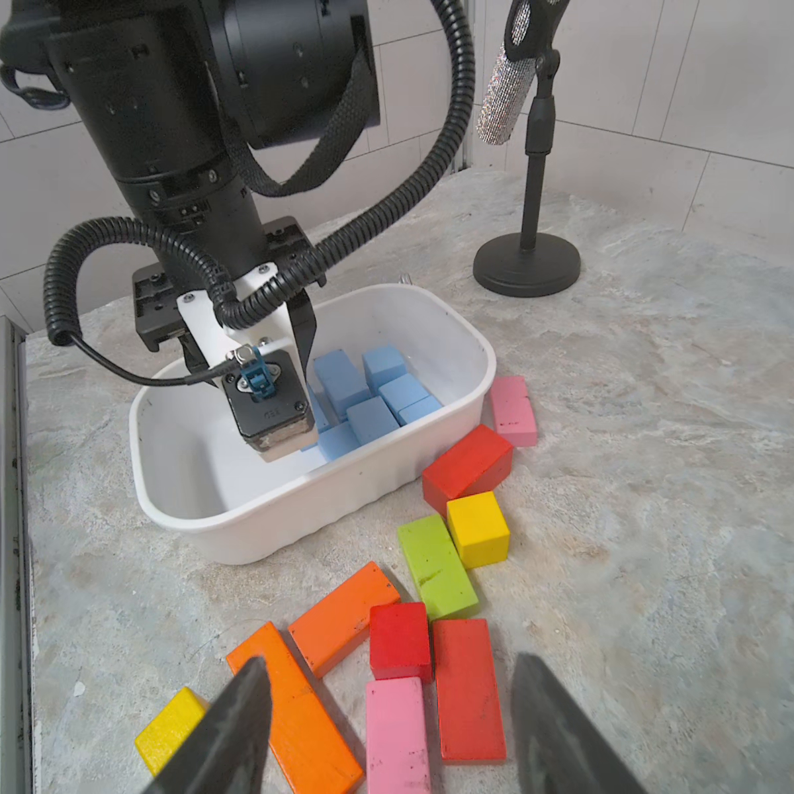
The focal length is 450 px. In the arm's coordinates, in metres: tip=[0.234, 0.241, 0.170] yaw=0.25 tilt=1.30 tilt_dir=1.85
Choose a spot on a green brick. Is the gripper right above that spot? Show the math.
Green brick: pixel (441, 580)
Where the gripper would land: below the picture
Offset right in the picture ≈ 0.014 m
Offset up in the picture ≈ 0.099 m
Picture right, in the arm's axes = (cos(yaw), sin(yaw)) = (cos(0.25), sin(0.25)) = (0.969, 0.247)
Picture up, in the arm's axes = (-sin(yaw), cos(yaw)) = (-0.247, 0.969)
Move = offset right * picture right + offset up * picture up = 0.014 * (0.969, 0.247) + 0.099 * (-0.247, 0.969) = (-0.011, 0.099) m
New position = tip + move = (0.234, 0.241) + (-0.011, 0.099) = (0.223, 0.340) m
Distance to move = sqrt((-0.011)^2 + 0.099^2) = 0.100 m
Lined up (within 0.02 m)? 0.100 >= 0.02, so no
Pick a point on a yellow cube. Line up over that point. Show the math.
Yellow cube: pixel (477, 522)
Where the gripper would land: below the picture
Offset right in the picture ≈ 0.038 m
Offset up in the picture ≈ 0.124 m
Picture right, in the arm's axes = (cos(yaw), sin(yaw)) = (cos(0.25), sin(0.25)) = (0.969, 0.247)
Picture up, in the arm's axes = (-sin(yaw), cos(yaw)) = (-0.247, 0.969)
Move = offset right * picture right + offset up * picture up = 0.038 * (0.969, 0.247) + 0.124 * (-0.247, 0.969) = (0.006, 0.130) m
New position = tip + move = (0.234, 0.241) + (0.006, 0.130) = (0.240, 0.371) m
Distance to move = sqrt(0.006^2 + 0.130^2) = 0.130 m
Lined up before the move (within 0.02 m)? 0.130 >= 0.02, so no
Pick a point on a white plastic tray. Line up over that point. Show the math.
White plastic tray: pixel (186, 461)
Where the gripper would land: below the picture
Offset right in the picture ≈ -0.175 m
Offset up in the picture ≈ 0.199 m
Picture right, in the arm's axes = (cos(yaw), sin(yaw)) = (cos(0.25), sin(0.25)) = (0.969, 0.247)
Picture up, in the arm's axes = (-sin(yaw), cos(yaw)) = (-0.247, 0.969)
Move = offset right * picture right + offset up * picture up = -0.175 * (0.969, 0.247) + 0.199 * (-0.247, 0.969) = (-0.219, 0.150) m
New position = tip + move = (0.234, 0.241) + (-0.219, 0.150) = (0.015, 0.391) m
Distance to move = sqrt((-0.219)^2 + 0.150^2) = 0.265 m
Lined up before the move (within 0.02 m)? 0.265 >= 0.02, so no
